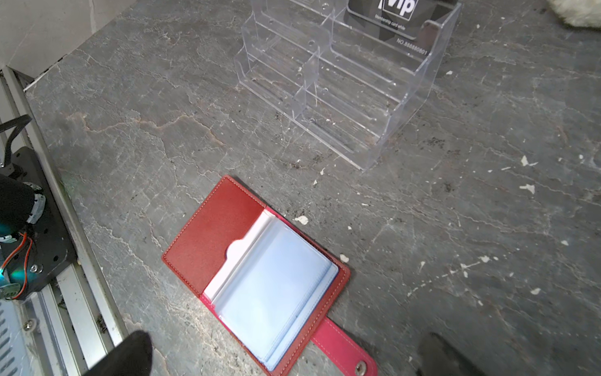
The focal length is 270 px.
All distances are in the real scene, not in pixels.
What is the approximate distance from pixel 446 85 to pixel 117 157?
0.393 metres

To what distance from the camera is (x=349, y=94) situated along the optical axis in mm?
313

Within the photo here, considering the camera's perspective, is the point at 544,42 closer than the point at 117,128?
Yes

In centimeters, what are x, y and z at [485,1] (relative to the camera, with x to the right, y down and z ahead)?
(21.3, -20.3, 32.9)

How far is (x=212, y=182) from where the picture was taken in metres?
0.300

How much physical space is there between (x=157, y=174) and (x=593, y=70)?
0.459 meters

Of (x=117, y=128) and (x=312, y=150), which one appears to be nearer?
(x=312, y=150)

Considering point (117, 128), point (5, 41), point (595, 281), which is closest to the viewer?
point (595, 281)

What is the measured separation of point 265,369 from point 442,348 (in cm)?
18.0

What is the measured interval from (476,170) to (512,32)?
0.165 meters

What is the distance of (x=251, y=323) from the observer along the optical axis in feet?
0.756

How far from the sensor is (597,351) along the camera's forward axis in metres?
0.201

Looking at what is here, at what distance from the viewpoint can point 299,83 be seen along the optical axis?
331mm

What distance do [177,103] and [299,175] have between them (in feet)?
0.649

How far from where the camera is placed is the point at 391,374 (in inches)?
8.33

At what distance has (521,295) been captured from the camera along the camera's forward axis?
8.62 inches

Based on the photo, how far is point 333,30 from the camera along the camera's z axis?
0.872 ft

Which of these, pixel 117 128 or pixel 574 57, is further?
pixel 117 128

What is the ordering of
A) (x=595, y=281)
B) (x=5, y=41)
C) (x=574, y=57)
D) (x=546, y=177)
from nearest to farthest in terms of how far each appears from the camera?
(x=595, y=281) < (x=546, y=177) < (x=574, y=57) < (x=5, y=41)

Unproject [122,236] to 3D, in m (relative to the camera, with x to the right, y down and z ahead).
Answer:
(-0.199, 0.051, 0.293)

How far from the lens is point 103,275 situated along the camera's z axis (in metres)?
0.279

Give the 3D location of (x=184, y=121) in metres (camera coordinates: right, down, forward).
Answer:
(-0.149, -0.079, 0.339)

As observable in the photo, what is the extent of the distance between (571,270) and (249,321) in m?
0.256
